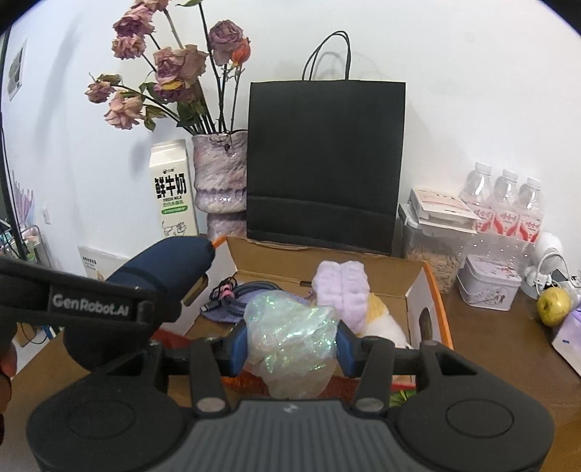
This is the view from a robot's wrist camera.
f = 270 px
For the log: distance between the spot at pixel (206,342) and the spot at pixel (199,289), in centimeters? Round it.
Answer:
Straight line: 30 cm.
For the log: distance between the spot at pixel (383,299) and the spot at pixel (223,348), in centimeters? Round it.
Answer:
Straight line: 35 cm.
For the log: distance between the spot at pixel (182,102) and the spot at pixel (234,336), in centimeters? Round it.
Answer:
Straight line: 40 cm.
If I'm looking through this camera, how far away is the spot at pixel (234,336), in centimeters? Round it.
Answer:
It's roughly 11 cm from the lens.
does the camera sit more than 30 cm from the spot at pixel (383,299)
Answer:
Yep
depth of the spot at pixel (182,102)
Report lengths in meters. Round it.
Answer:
0.35 m.
